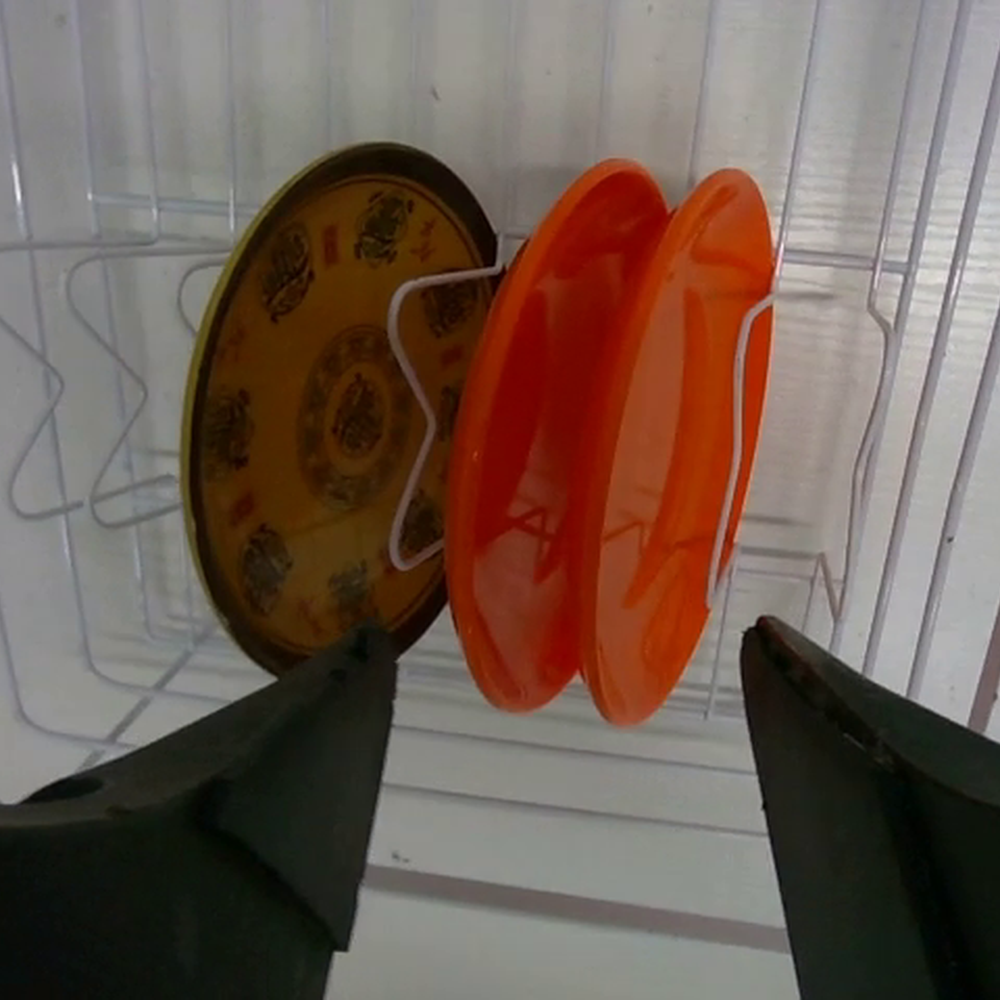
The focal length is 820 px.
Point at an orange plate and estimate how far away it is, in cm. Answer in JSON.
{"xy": [513, 490], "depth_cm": 18.5}
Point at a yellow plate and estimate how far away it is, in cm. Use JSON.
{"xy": [301, 415], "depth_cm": 21.3}
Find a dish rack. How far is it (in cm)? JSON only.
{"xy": [92, 167], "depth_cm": 29.2}
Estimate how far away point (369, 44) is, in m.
0.271
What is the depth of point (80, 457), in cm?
33.1
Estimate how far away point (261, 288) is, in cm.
18.6
